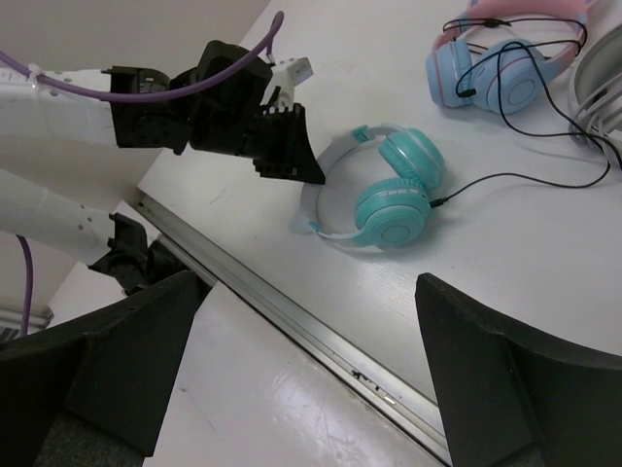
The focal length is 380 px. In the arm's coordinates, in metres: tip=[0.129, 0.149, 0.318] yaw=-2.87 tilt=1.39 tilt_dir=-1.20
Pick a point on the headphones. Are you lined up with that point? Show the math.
Headphones: pixel (392, 209)
Spot straight below the gripper: (462, 376)
Error right in the picture ~ -0.033 m
Error up in the picture ~ 0.165 m
Picture right, in the arm's axes = (cos(yaw), sin(yaw)) = (cos(-2.87), sin(-2.87)) = (-0.963, -0.268)
Picture up, in the arm's axes = (-sin(yaw), cos(yaw)) = (0.268, -0.963)
Move = error right * picture right + error up * picture up = -0.033 * (-0.963, -0.268) + 0.165 * (0.268, -0.963) = (0.076, -0.150) m
Target = tip + move = (0.129, 0.149) + (0.076, -0.150) = (0.205, -0.001) m
Length of the move = sqrt(0.076**2 + (-0.150)**2) = 0.168 m
Lined up (within 0.02 m)? 0.168 >= 0.02, so no
